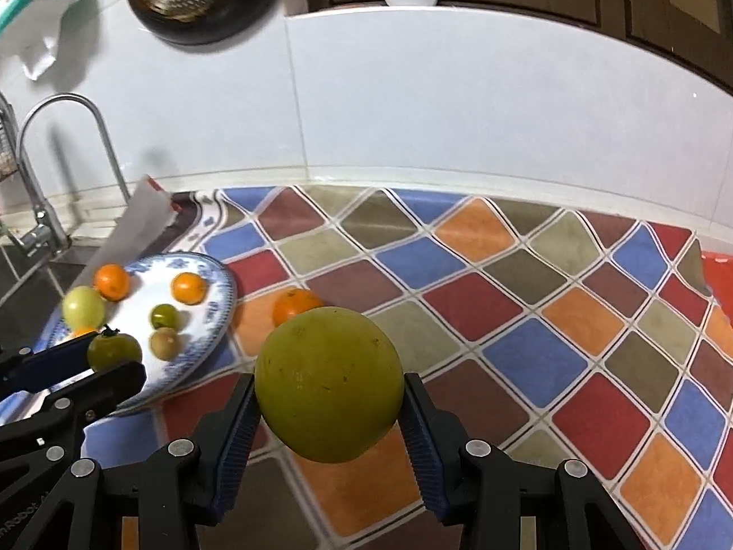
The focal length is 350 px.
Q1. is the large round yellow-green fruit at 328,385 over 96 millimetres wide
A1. no

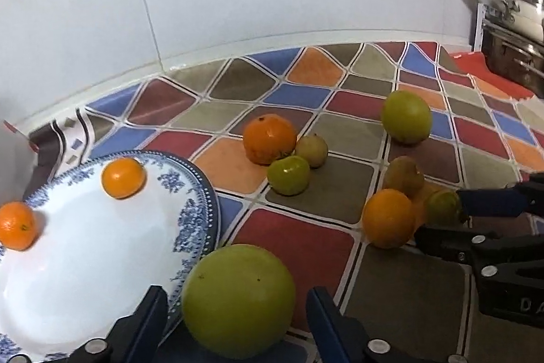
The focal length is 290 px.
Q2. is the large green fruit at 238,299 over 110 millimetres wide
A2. no

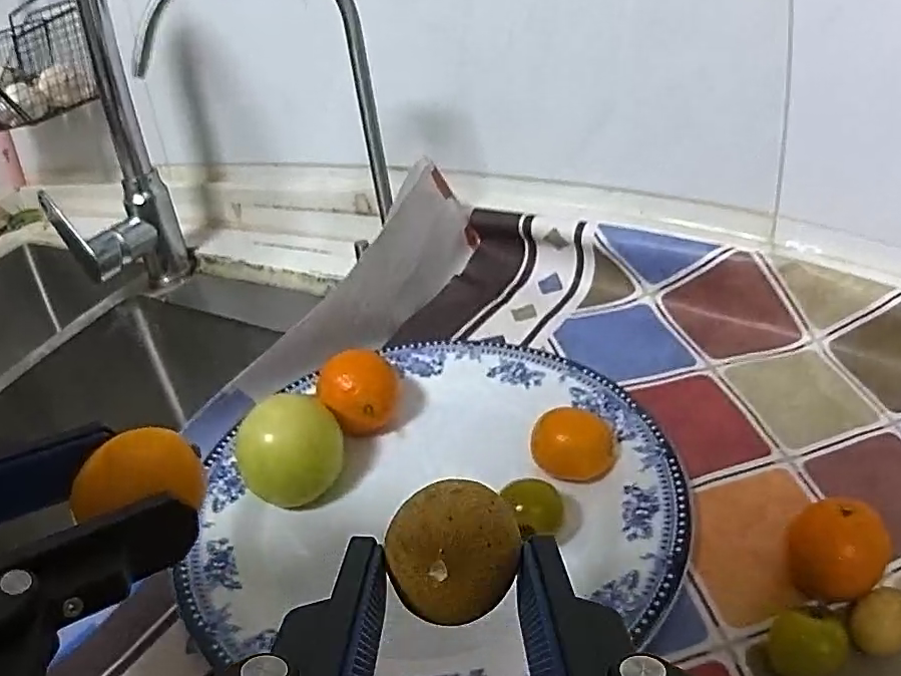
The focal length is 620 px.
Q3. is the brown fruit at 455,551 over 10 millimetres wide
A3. yes

